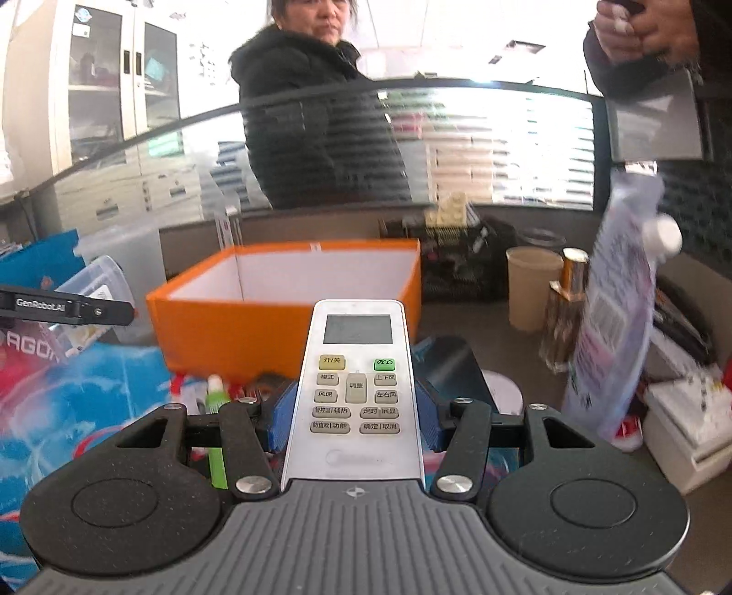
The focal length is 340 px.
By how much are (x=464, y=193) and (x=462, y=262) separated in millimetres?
135

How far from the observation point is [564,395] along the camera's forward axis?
264 mm

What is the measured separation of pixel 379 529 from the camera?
1.79 inches

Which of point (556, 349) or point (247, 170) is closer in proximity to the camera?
point (556, 349)

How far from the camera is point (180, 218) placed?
64.8 cm

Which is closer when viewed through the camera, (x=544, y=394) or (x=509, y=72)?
(x=544, y=394)

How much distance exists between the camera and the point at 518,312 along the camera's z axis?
1.346 ft

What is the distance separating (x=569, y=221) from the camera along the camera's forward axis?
1.711ft

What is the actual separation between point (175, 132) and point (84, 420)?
558mm

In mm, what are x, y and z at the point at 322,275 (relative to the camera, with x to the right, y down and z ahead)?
(-44, -41, 491)

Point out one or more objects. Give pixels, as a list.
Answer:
- white remote control (357, 389)

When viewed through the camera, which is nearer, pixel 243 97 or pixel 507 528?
pixel 507 528

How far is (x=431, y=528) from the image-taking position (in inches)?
1.77

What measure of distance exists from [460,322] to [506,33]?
456.4cm

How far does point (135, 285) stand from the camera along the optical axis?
44.2cm

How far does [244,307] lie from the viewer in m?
0.302

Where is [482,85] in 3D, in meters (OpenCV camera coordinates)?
(0.217, -0.367, 0.460)

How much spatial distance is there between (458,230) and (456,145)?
14.9cm
